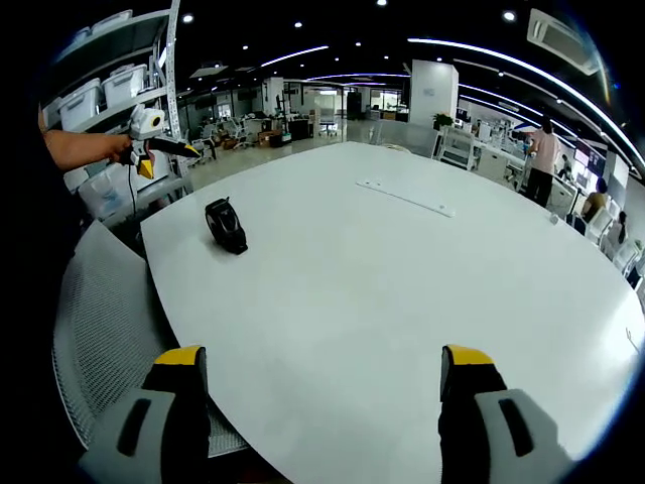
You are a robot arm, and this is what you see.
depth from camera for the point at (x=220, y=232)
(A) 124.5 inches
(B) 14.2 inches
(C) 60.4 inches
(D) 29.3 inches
B
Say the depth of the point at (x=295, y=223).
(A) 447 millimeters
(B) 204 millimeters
A
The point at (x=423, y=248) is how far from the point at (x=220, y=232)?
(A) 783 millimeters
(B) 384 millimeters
B
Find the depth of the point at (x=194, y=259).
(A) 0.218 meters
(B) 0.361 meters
B
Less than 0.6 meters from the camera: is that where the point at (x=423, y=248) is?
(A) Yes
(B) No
A
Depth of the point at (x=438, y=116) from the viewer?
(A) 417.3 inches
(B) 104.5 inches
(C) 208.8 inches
B
